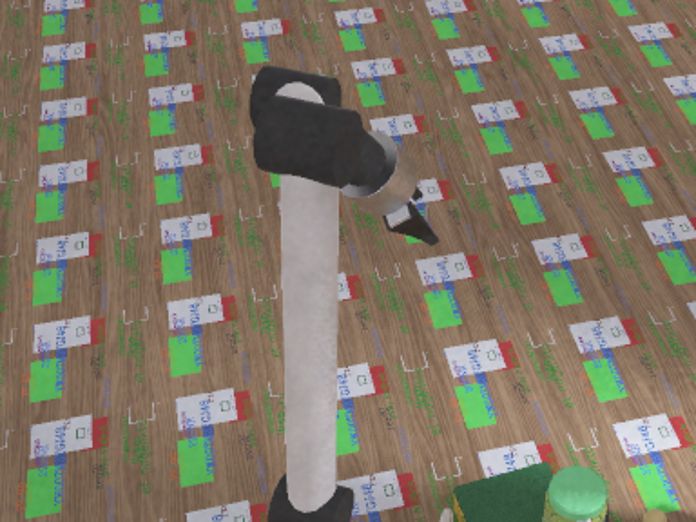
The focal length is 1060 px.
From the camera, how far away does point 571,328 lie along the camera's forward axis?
1.37 m

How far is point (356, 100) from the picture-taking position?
69.80 inches

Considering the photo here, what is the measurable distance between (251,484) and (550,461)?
1.142 ft

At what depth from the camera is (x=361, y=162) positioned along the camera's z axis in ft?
3.41

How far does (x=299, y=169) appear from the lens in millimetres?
805

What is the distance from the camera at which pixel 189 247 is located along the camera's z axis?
5.044 ft

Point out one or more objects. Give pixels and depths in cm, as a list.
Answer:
- sponge (502,508): 113.8 cm

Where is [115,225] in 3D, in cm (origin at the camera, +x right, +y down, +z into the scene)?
(-33.1, -5.0, 158.1)

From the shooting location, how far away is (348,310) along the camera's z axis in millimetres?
1426

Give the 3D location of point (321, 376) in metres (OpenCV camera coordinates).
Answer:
(-0.022, 0.099, 0.918)

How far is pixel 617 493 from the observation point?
118.6 centimetres

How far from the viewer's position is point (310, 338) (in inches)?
35.19
